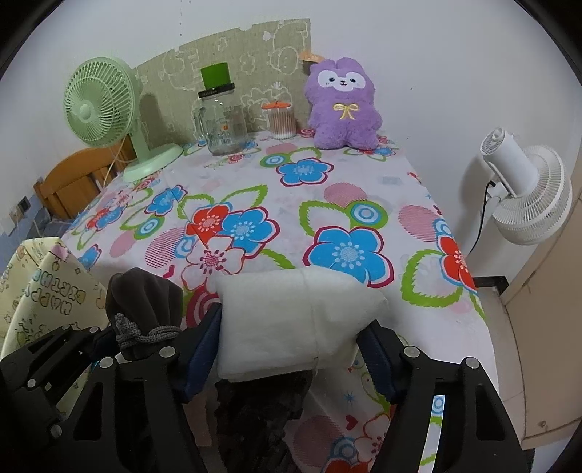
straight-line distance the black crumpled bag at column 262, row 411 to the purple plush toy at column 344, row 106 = 42.1 centimetres
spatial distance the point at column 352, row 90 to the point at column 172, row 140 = 49.3 centimetres
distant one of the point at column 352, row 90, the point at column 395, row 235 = the point at column 352, row 90
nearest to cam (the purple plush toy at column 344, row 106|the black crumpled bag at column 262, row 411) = the black crumpled bag
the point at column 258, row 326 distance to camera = 10.2 centimetres
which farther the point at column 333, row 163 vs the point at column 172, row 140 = the point at column 172, row 140
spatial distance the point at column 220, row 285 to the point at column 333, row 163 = 28.0 centimetres
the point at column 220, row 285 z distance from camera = 12.5 centimetres
